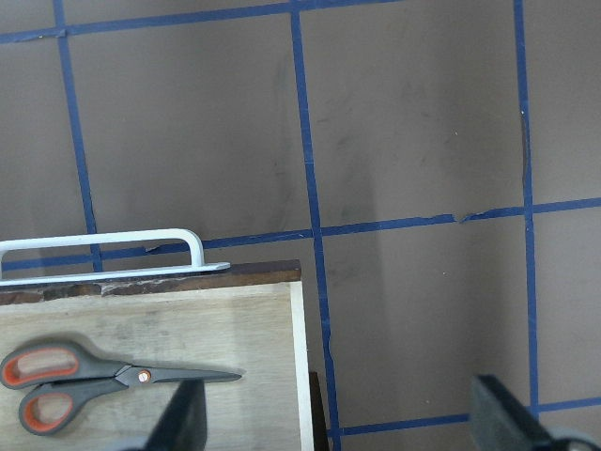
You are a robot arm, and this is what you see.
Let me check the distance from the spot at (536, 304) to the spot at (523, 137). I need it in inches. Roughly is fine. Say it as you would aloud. eight inches
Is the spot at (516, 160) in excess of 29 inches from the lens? no
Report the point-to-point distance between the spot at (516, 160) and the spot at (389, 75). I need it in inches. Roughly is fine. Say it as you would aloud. seven inches
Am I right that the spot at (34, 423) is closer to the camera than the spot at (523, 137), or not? yes
